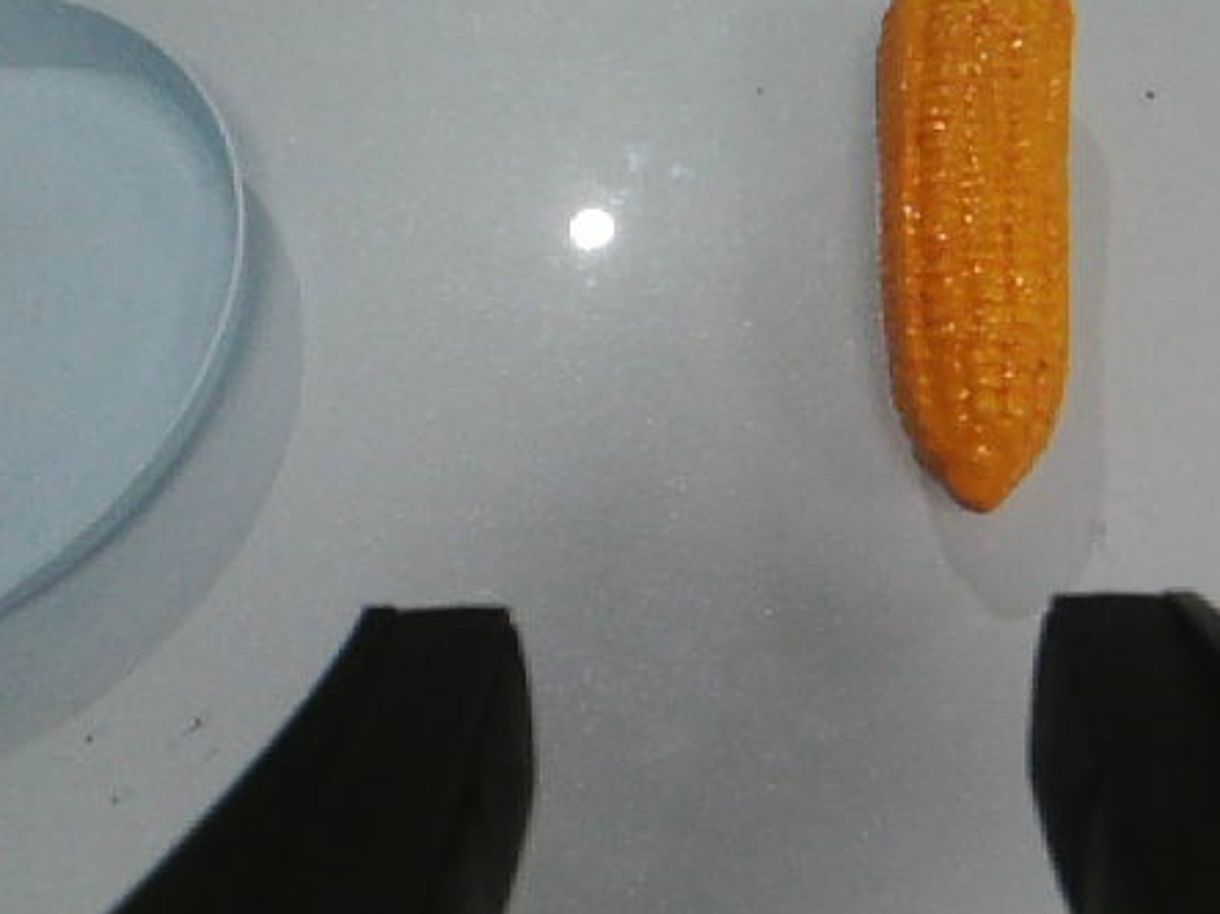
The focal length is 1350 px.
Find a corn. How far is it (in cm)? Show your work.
Location: (981, 23)
Opposite edges: (882, 228), (1067, 228)
Apparent size = 1067 − 882 = 185 px
Real size ≈ 3.9 cm
Depth = focal length × real size ÷ apparent size = 1350 × 3.9 ÷ 185 = 28.5 cm
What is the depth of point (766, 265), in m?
0.331
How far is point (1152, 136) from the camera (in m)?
0.339
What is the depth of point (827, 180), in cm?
34.1
